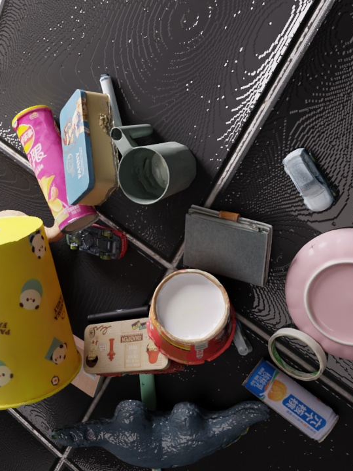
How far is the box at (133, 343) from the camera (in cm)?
100.7
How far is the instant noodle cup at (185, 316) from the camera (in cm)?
88.4
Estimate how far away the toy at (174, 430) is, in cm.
98.5
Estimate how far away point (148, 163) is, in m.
0.853
